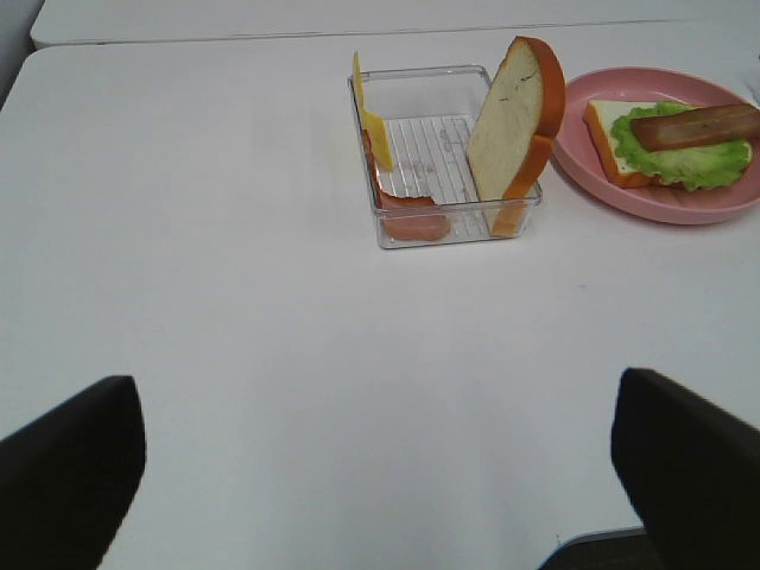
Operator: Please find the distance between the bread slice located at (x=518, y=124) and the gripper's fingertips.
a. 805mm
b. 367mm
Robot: b.
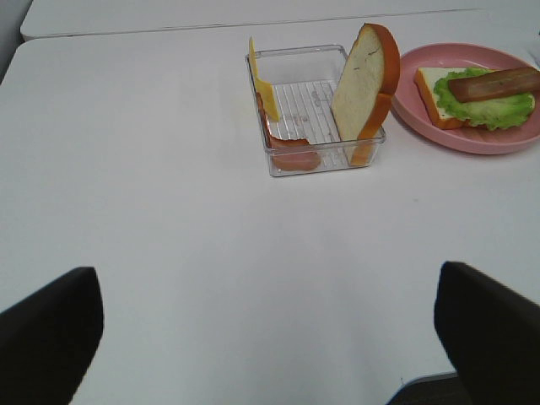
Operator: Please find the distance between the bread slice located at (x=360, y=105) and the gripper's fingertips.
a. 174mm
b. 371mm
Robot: b.
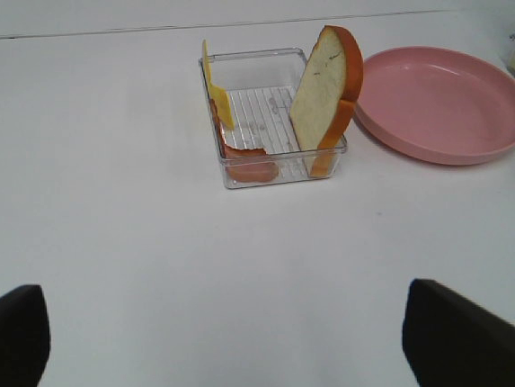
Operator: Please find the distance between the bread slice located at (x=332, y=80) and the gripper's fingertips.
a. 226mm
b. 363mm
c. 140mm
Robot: b.
